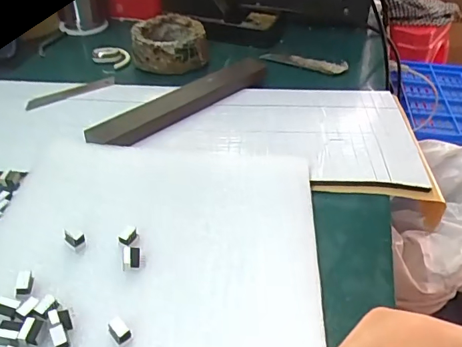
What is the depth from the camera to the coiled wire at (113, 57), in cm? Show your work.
Edge pixels: (93, 50), (129, 62)
Physical size parallel to the image plane ≈ 4.5 cm
Size in the image = sqrt((129 - 93)^2 + (62 - 50)^2) = 38 px
Focal length ≈ 450 px
Depth = focal length * physical size / size in the image = 450 * 4.5 / 38 = 53.3 cm
